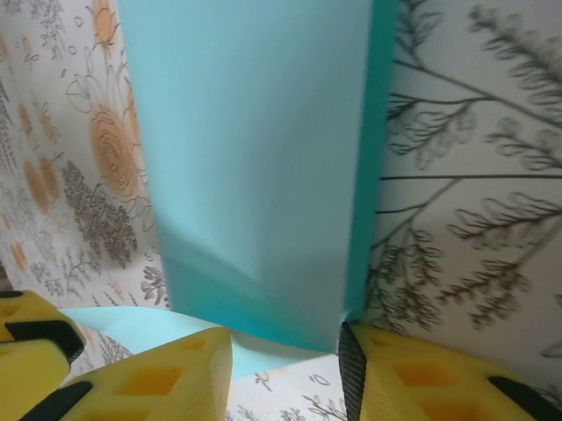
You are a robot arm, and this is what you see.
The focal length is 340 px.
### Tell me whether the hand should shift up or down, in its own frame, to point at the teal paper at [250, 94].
Move up.

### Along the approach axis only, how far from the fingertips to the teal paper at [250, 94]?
The teal paper at [250, 94]: 0.023 m.

